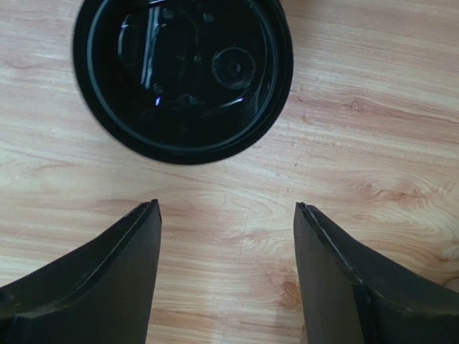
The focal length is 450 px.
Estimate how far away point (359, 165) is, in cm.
28.6
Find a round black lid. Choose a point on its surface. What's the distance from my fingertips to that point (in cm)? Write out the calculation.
Where the fingertips would meet: at (225, 210), depth: about 14.9 cm
Round black lid: at (181, 44), depth: about 19.2 cm
Ahead = object depth - fingertip depth = 19.2 - 14.9 = 4.3 cm
Right of the fingertips: about -1.9 cm
Down from the fingertips: about -6.6 cm
Distance = sqrt(ahead^2 + right^2 + down^2) = sqrt(4.3^2 + (-1.9)^2 + (-6.6)^2) = 8.1 cm
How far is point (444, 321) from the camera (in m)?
0.04
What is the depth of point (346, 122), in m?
0.27
